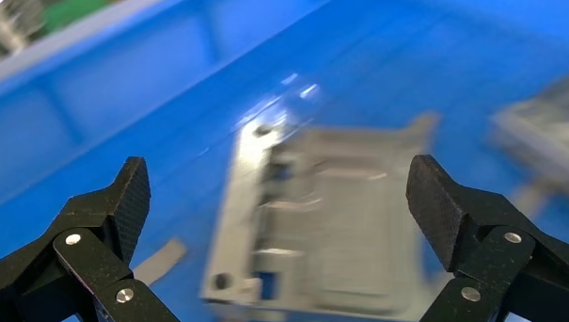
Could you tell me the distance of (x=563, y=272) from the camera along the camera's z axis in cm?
10.6

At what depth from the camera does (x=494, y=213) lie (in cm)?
12.4

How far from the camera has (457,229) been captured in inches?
5.01

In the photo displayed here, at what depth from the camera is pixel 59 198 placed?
304mm

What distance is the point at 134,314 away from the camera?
0.081m

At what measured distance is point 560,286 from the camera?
10.3 cm

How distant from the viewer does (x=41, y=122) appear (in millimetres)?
292

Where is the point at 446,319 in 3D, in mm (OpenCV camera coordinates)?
(31, 30, 83)

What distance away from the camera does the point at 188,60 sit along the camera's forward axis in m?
0.361

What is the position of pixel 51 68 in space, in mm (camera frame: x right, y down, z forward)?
(-168, -67, 277)

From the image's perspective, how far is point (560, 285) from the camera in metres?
0.103

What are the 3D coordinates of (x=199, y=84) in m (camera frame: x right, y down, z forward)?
(-0.081, -0.073, 0.381)
